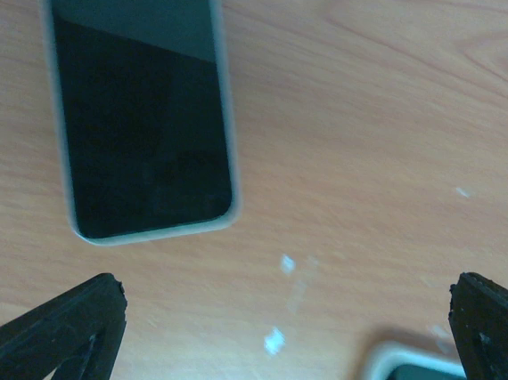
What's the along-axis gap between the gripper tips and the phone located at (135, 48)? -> roughly 89 mm
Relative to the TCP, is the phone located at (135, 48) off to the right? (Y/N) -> N
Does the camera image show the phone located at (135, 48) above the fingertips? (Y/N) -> Y
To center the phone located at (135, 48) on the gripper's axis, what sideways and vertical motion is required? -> 67 mm to the left, then 55 mm up
